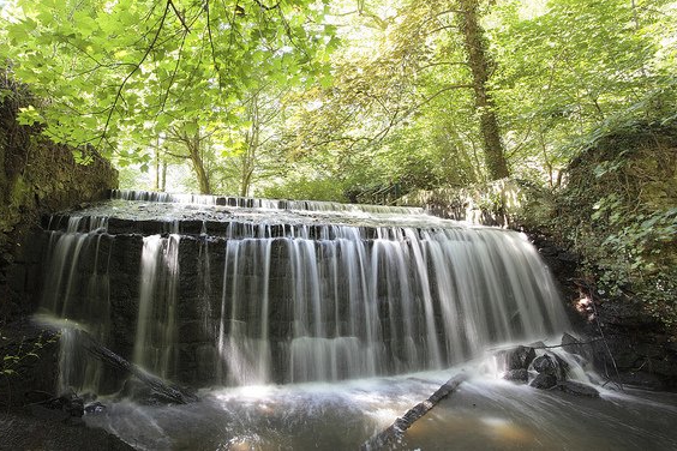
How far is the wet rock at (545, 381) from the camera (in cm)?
513.3
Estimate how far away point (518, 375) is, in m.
5.37
